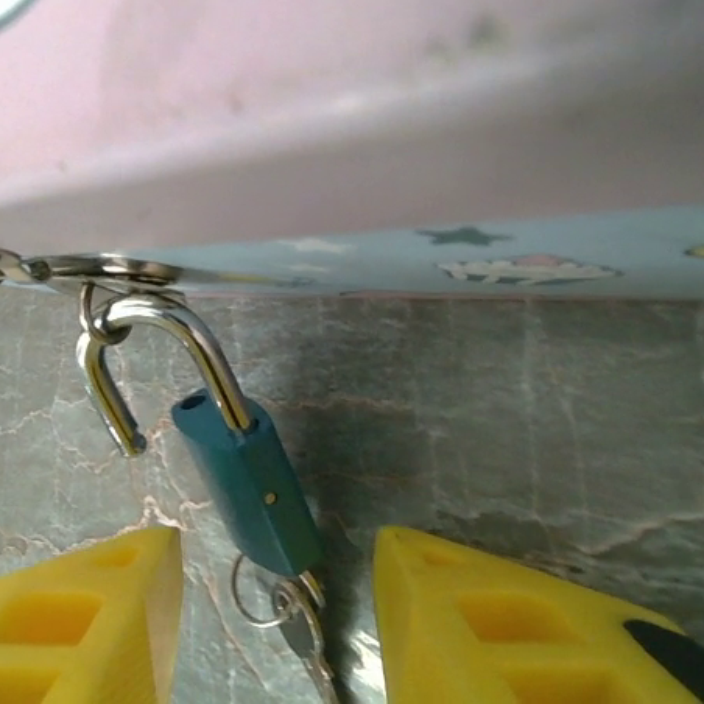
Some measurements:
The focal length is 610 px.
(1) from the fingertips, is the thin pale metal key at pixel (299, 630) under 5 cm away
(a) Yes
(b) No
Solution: (a) Yes
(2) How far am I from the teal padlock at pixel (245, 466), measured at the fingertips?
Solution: 1.7 cm.
